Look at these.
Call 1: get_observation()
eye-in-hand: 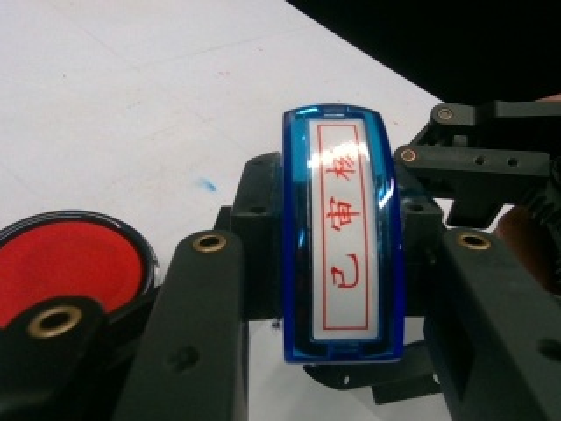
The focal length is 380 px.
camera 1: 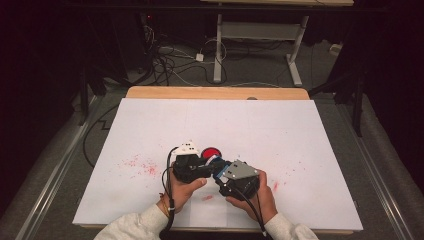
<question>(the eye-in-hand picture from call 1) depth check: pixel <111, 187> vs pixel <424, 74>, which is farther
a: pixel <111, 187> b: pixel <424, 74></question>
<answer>b: pixel <424, 74></answer>
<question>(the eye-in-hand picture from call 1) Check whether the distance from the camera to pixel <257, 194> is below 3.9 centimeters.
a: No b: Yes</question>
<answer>a: No</answer>
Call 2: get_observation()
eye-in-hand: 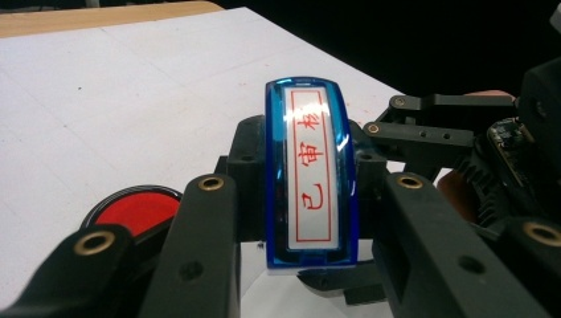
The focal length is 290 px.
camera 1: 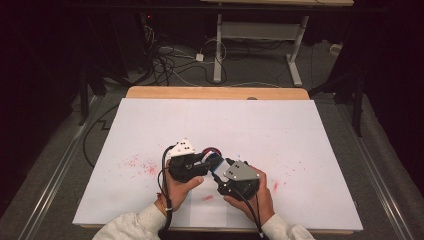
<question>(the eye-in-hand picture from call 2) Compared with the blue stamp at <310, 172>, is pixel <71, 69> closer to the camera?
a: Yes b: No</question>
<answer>b: No</answer>
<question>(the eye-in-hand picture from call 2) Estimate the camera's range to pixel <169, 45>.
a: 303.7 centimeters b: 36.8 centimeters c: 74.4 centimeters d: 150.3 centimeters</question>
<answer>b: 36.8 centimeters</answer>
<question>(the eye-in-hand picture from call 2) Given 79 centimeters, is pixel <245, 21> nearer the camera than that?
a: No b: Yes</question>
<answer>b: Yes</answer>
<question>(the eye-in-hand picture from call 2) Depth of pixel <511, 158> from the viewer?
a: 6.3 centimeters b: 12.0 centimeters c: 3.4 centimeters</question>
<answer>b: 12.0 centimeters</answer>
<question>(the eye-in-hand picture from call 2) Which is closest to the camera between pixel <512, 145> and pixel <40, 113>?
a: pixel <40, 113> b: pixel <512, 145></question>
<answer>b: pixel <512, 145></answer>
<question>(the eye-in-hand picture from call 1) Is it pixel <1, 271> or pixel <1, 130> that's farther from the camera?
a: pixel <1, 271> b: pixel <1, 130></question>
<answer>b: pixel <1, 130></answer>
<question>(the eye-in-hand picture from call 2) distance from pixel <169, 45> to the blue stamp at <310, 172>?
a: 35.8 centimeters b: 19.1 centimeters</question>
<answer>a: 35.8 centimeters</answer>
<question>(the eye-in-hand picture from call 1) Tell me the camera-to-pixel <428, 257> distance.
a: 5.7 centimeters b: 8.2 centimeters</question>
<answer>b: 8.2 centimeters</answer>
